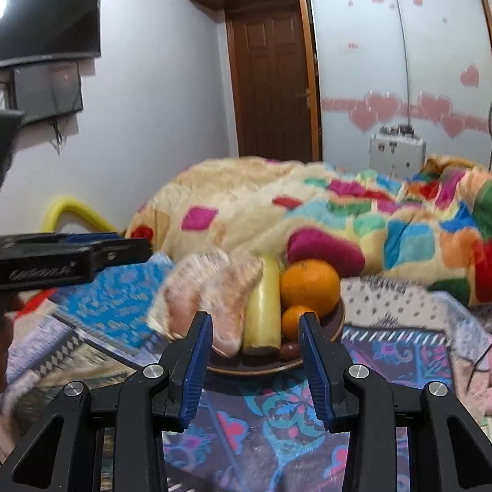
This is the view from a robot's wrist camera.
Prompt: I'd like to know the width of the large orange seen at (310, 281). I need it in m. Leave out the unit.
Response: 0.062

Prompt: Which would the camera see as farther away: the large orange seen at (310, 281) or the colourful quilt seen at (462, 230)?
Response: colourful quilt

